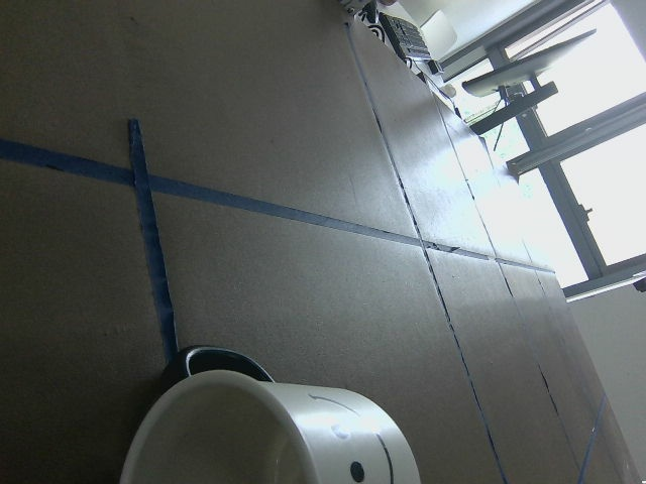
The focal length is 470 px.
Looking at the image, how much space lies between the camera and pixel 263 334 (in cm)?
28.4

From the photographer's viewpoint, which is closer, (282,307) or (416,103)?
(282,307)

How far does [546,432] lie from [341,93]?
23.22 inches

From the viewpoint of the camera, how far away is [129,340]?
210 millimetres

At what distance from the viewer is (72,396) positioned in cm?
18.1

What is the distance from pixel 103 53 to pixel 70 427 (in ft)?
0.656

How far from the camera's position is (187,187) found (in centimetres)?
27.8

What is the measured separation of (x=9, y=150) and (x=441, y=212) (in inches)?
23.47

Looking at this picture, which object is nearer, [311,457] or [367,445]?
[311,457]

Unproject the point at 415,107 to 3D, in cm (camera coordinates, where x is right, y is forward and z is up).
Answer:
(16.2, 83.1, 24.3)

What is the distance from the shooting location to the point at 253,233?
313 millimetres

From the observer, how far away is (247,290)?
28.7cm

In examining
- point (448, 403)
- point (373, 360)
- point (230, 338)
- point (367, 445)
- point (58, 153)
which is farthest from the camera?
point (448, 403)

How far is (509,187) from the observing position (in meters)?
1.423

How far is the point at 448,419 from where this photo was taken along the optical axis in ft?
1.478

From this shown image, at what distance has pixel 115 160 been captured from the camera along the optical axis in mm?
243

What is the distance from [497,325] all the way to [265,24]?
534 mm

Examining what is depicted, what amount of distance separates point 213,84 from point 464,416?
39.9cm

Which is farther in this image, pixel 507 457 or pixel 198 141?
pixel 507 457

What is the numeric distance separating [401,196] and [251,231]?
315 millimetres

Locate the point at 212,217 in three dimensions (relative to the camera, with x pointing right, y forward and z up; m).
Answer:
(-0.068, 0.287, 0.017)

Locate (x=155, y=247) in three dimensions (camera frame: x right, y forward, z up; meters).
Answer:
(-0.086, 0.242, -0.001)

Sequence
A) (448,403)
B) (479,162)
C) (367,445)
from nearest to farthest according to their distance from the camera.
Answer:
(367,445)
(448,403)
(479,162)
